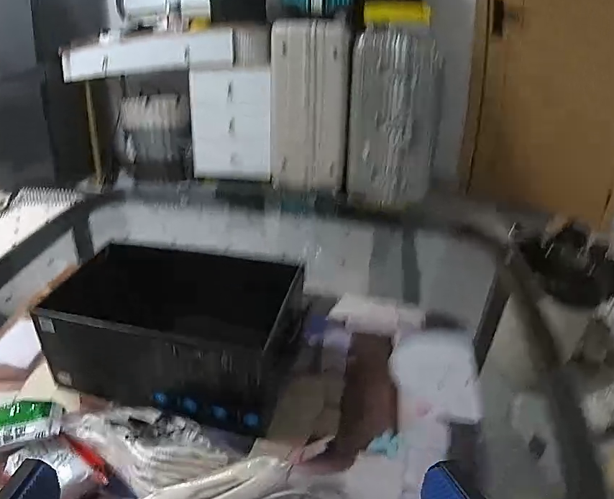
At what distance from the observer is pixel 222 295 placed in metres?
0.357

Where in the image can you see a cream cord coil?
(214, 495)

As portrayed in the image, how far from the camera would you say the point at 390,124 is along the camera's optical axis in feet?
5.234

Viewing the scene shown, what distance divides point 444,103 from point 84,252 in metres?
1.881

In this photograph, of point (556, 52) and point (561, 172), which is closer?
point (556, 52)

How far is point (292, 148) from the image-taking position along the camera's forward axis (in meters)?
1.736

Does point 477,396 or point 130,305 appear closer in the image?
point 477,396

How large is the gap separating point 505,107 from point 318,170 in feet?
3.301

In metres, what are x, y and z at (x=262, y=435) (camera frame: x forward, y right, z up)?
(0.269, -0.028, -0.121)

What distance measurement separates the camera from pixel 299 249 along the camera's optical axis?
22.03 inches

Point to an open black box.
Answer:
(174, 325)

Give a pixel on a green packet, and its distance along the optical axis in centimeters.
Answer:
(18, 423), 22.6 centimeters

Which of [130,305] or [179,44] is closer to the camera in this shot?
[130,305]

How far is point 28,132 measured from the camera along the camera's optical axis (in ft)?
5.963

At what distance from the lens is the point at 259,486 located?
183 millimetres

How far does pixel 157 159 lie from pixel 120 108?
352 mm

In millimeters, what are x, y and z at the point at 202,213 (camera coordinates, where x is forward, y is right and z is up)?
(648, -154, 57)

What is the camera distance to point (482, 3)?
1.702m

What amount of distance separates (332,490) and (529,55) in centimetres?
214.9

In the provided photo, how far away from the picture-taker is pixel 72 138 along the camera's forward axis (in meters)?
1.942
